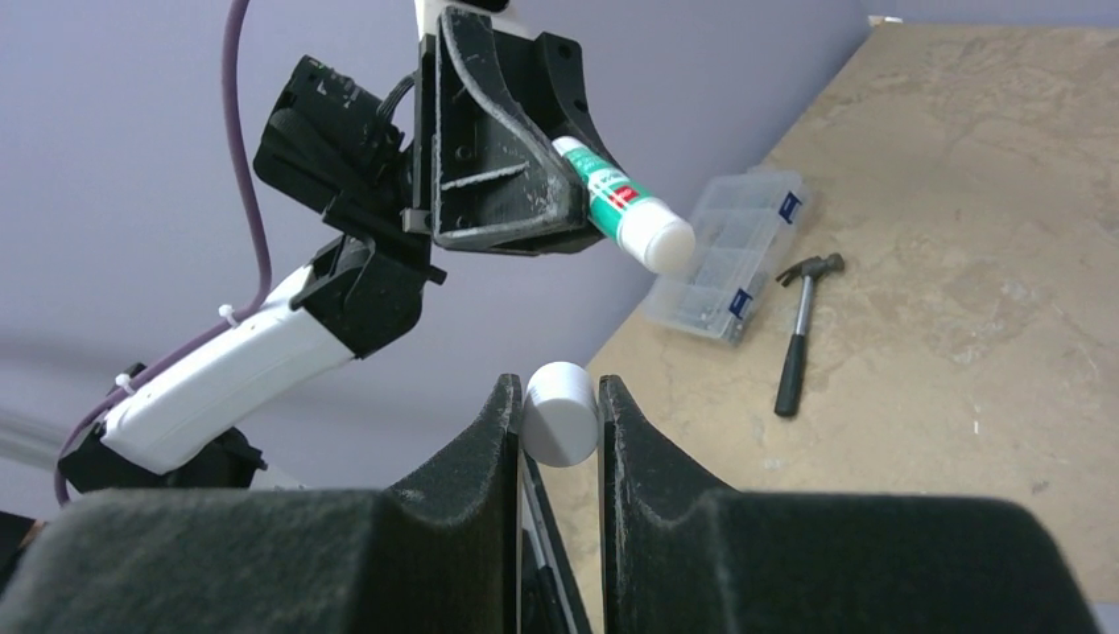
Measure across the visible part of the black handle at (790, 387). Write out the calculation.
Physical size ≈ 8.2 cm
Endpoints: (784, 417), (801, 334)
Apparent size = √((801 − 784)² + (417 − 334)²) = 85 px
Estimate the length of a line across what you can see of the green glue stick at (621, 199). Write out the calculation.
Physical size ≈ 1.9 cm
Endpoints: (598, 229), (635, 182)
Apparent size = √((635 − 598)² + (229 − 182)²) = 60 px
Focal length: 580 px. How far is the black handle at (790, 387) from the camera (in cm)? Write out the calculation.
Distance = focal length × physical size ÷ apparent size = 580 × 8.2 ÷ 85 = 56.0 cm
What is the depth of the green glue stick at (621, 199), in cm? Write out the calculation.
Distance = focal length × physical size ÷ apparent size = 580 × 1.9 ÷ 60 = 18.4 cm
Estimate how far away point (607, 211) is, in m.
0.182
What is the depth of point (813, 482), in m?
0.470
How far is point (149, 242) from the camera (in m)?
0.634
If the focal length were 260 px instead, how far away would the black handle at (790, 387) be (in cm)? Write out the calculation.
Distance = focal length × physical size ÷ apparent size = 260 × 8.2 ÷ 85 = 25.1 cm
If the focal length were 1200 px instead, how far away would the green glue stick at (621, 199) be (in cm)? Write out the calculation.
Distance = focal length × physical size ÷ apparent size = 1200 × 1.9 ÷ 60 = 38.0 cm
